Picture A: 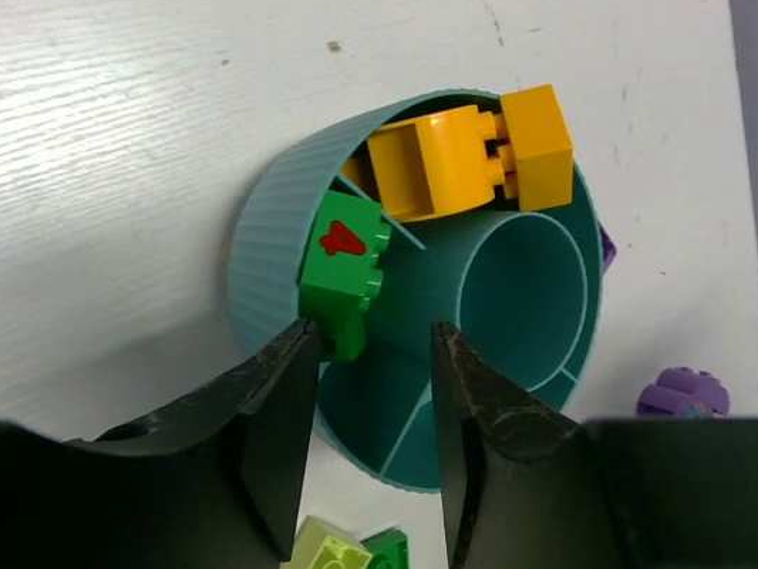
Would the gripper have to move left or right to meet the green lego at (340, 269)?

left

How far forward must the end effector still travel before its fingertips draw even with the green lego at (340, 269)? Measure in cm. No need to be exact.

2 centimetres

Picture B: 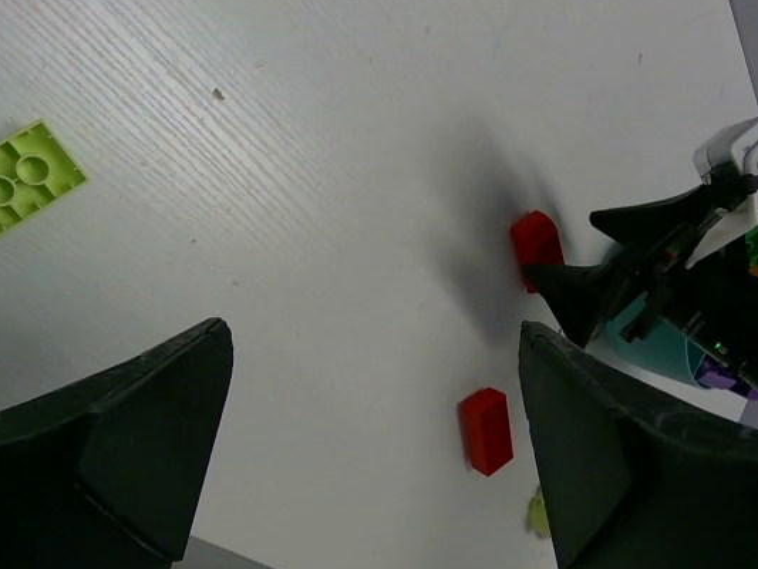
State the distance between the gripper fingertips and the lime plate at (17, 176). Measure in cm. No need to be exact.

18 centimetres

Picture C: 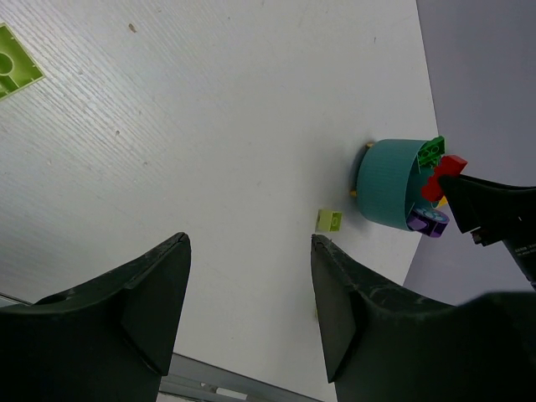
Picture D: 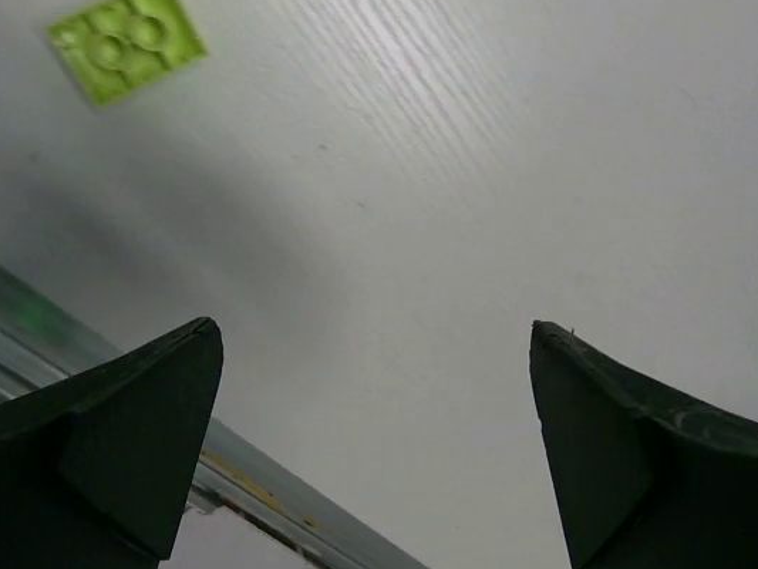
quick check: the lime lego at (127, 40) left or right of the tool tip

left

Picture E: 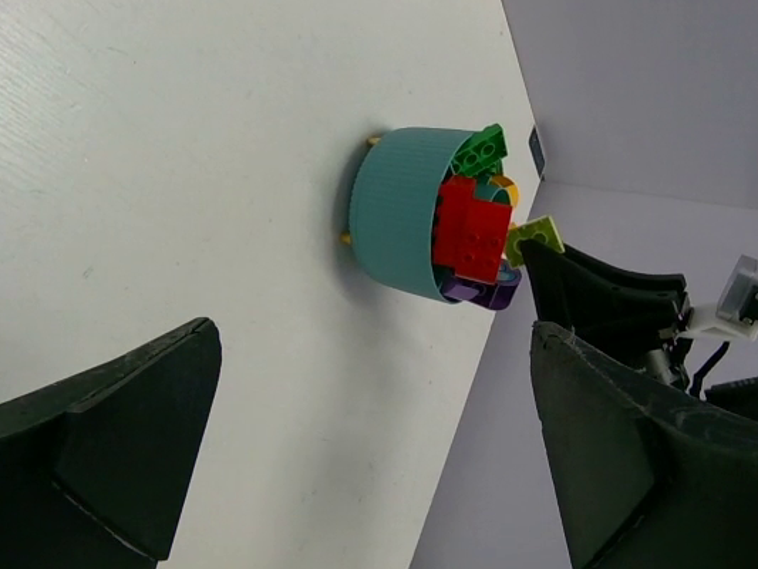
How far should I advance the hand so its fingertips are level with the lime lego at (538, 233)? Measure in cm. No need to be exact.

23 centimetres

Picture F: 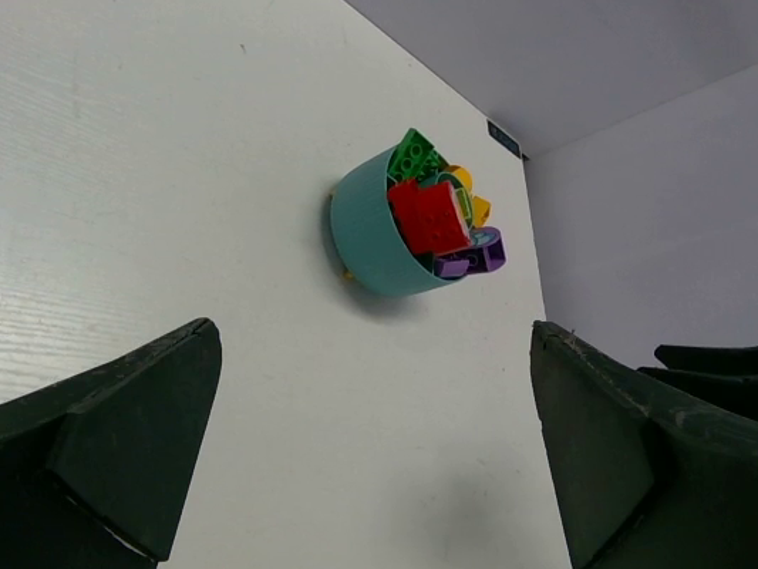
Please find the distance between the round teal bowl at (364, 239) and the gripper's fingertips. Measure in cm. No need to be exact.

38 centimetres

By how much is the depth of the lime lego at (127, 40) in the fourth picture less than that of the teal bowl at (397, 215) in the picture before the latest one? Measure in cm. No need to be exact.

23 centimetres

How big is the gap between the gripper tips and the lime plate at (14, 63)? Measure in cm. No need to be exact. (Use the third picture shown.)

17 centimetres

